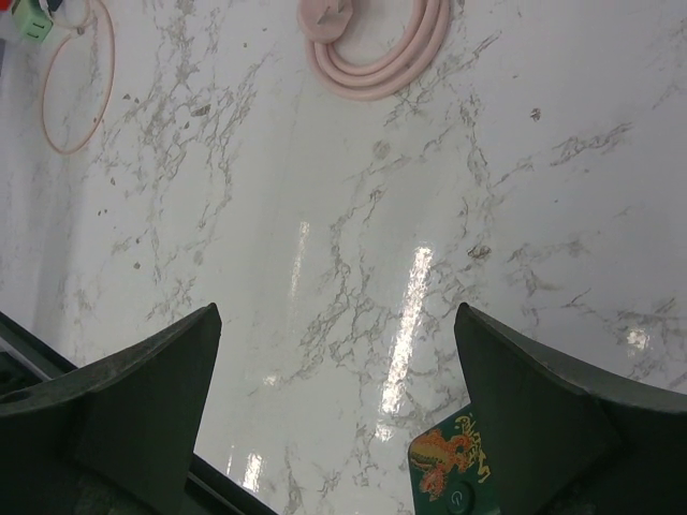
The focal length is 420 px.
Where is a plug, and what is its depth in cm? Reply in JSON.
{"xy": [323, 18], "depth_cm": 27.9}
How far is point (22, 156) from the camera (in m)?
0.574
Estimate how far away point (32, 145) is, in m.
0.560
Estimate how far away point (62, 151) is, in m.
0.515
